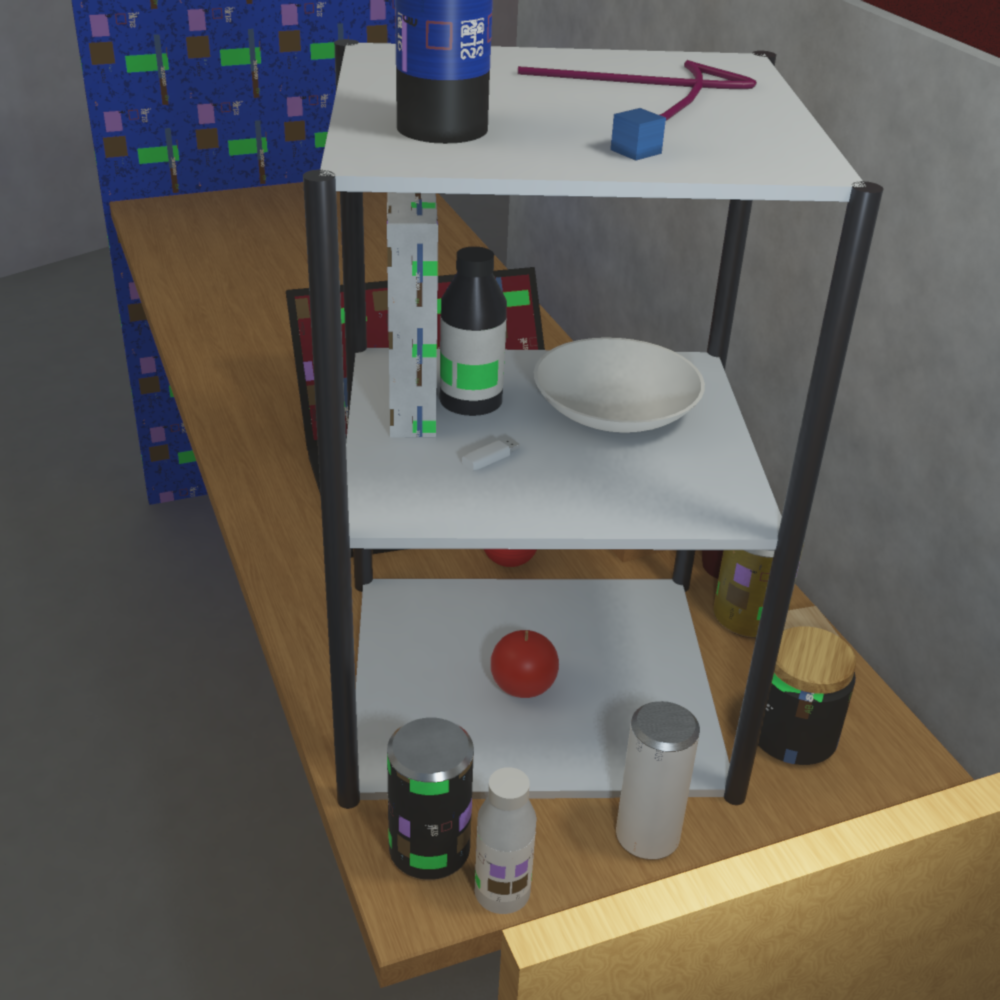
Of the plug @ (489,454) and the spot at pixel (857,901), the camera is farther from the plug @ (489,454).
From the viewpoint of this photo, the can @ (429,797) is 92.3 cm away.
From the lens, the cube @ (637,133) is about 76.4 cm away.
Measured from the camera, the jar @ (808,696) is 104.9 cm away.
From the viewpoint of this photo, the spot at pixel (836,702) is 105.3 cm away.
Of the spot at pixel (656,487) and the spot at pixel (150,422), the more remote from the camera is the spot at pixel (150,422).
